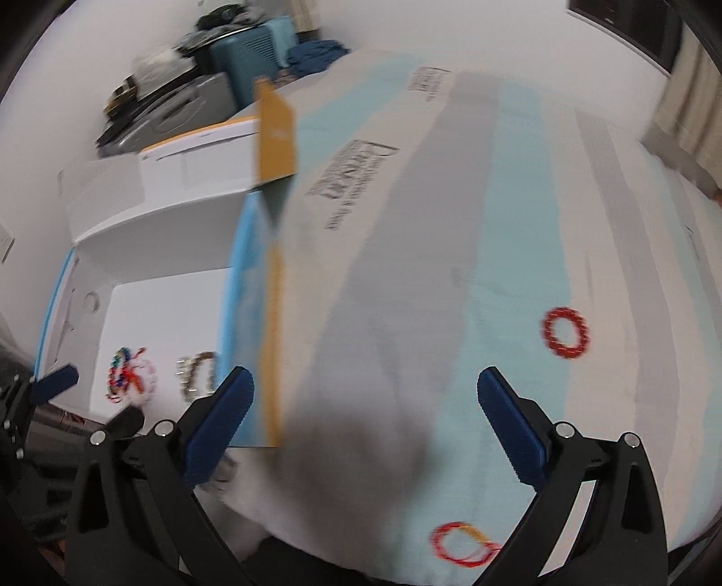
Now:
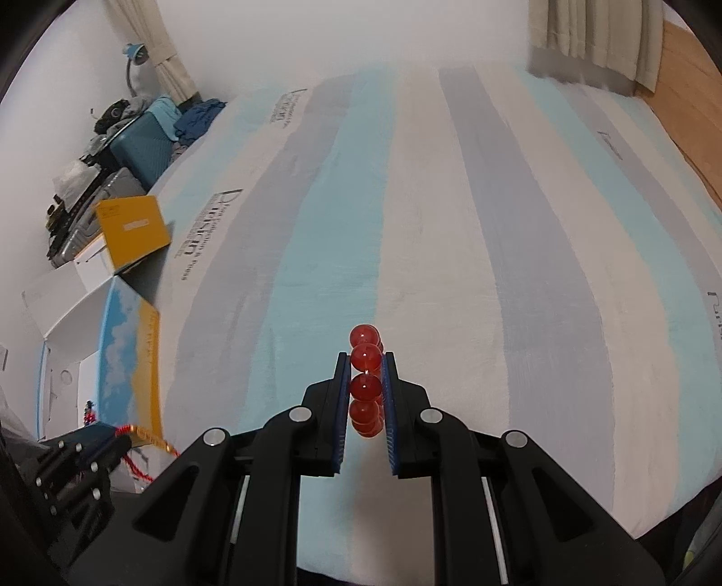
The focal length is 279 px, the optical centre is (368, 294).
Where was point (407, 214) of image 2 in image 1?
[582, 254]
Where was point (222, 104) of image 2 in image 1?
[344, 50]
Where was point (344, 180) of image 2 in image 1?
[520, 191]
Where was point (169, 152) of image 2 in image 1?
[274, 77]
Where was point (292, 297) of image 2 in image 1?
[497, 304]
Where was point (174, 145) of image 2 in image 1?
[280, 71]
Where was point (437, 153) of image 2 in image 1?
[591, 201]
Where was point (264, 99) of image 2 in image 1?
[399, 63]
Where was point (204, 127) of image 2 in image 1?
[322, 65]
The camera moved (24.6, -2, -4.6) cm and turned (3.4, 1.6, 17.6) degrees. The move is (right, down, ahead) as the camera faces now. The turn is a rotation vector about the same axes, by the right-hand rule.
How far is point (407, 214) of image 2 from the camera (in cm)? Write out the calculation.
Match in image 1: (582, 254)
Lens distortion: too large to triangulate
Estimated depth ≈ 41.4 cm
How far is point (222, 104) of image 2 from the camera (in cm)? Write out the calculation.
Match in image 1: (344, 50)
Lens distortion: too large to triangulate
Estimated depth ≈ 89.2 cm
